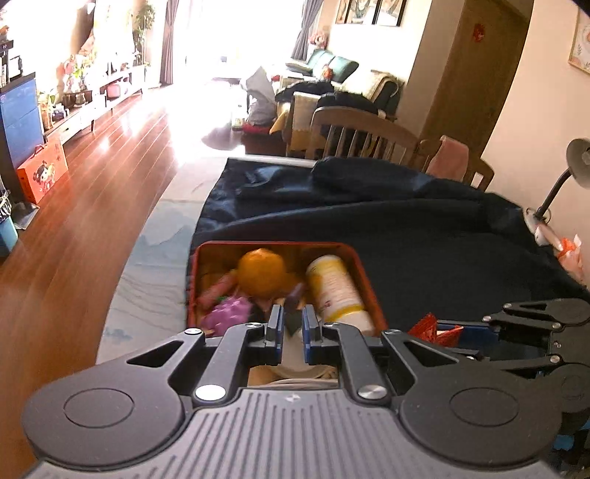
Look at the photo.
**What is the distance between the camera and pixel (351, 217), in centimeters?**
About 42.8 cm from the camera.

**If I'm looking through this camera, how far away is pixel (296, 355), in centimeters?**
25.4 cm, roughly.

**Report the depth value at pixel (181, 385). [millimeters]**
67 mm, roughly.

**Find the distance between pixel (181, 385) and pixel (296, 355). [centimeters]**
Best guess: 20.2 cm.

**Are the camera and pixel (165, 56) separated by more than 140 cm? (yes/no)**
yes

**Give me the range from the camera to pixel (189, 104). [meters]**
Looks like 3.096 m.

